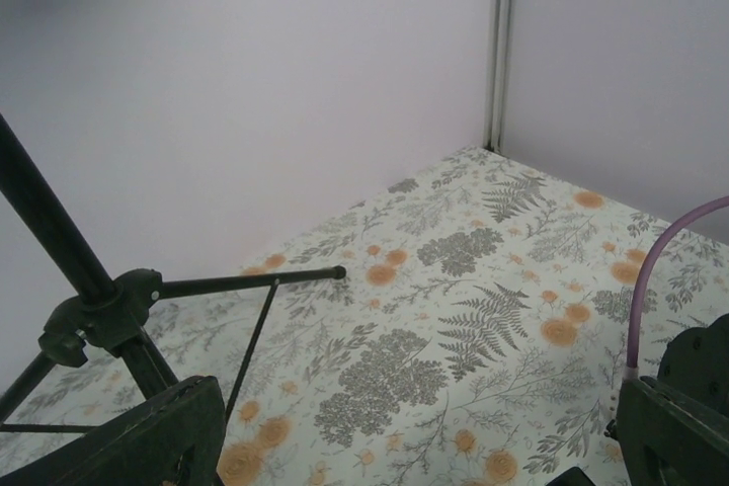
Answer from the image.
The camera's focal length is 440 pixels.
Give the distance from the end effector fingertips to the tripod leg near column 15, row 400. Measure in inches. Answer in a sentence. The distance from the fingertips to the tripod leg near column 15, row 400 is 14.3 in.
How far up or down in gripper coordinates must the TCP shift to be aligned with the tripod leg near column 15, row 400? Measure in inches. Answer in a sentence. For the arm to point straight at the tripod leg near column 15, row 400, its up/down shift in the gripper's frame is 6.4 in down.
